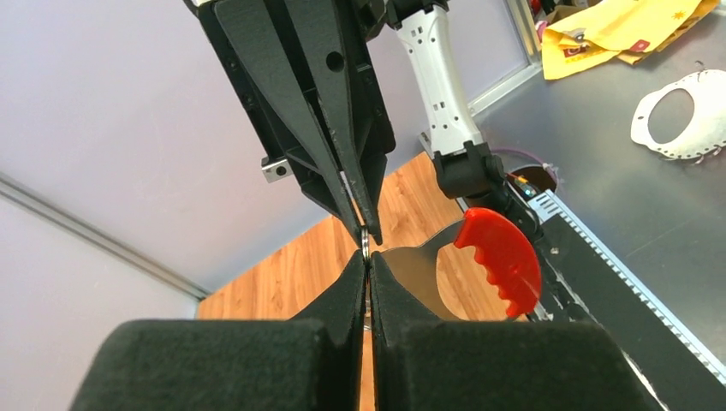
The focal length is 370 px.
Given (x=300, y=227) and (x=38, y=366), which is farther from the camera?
(x=300, y=227)

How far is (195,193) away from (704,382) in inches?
35.06

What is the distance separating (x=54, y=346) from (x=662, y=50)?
3.881 feet

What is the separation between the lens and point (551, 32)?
29.27 inches

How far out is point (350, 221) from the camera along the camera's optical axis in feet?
0.486

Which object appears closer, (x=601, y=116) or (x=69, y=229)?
(x=601, y=116)

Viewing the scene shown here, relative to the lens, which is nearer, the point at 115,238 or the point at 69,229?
the point at 69,229

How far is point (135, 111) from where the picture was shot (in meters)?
0.711

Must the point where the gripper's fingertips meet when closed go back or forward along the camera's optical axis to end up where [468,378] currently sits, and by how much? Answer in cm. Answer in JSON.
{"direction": "back", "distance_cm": 11.8}

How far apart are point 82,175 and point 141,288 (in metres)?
0.294

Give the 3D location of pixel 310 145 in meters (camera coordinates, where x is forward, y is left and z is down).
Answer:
(0.156, 0.025, -0.027)

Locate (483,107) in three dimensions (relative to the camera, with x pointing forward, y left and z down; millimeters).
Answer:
(792, -244, -218)

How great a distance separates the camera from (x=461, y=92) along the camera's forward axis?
50.9 centimetres

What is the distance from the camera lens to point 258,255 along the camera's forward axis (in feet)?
3.230

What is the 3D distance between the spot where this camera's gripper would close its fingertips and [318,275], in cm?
63.9

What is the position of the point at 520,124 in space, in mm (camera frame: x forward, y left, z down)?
(697, -287, -160)

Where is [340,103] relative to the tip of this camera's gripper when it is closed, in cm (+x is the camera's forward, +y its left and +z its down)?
(0.9, 1.2, -6.4)

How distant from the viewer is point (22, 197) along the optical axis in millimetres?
754

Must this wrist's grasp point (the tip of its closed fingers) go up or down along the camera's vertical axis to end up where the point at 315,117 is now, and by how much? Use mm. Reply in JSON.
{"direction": "up", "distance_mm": 58}

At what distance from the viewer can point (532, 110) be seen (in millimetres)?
702

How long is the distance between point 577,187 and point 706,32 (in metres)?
0.334

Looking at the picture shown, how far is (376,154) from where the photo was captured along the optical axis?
209mm

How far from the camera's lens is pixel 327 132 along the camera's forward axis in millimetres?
160

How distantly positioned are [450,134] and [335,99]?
1.234 feet

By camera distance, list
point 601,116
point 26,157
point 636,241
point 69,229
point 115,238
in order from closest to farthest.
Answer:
point 636,241 → point 601,116 → point 26,157 → point 69,229 → point 115,238

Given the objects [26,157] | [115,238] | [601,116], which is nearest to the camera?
[601,116]

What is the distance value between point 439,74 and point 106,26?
56.8 centimetres
